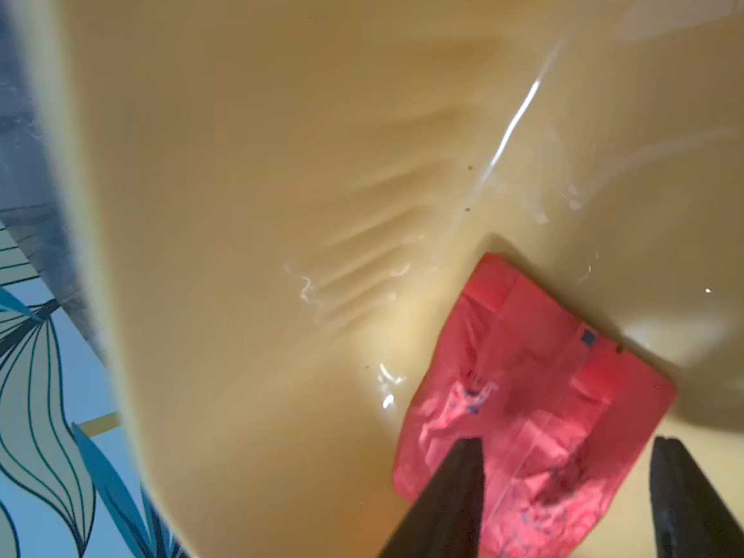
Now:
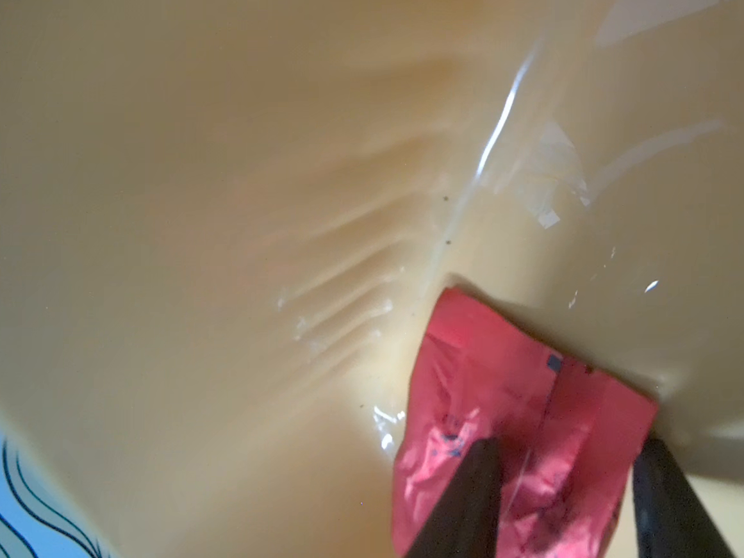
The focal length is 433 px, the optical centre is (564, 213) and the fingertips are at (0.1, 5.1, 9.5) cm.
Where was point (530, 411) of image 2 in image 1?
[554, 380]
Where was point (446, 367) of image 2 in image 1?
[477, 327]
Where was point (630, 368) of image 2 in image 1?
[650, 346]
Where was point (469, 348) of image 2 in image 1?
[502, 313]
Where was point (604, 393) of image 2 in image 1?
[628, 371]
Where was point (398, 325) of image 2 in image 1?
[412, 288]
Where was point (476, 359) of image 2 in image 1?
[508, 323]
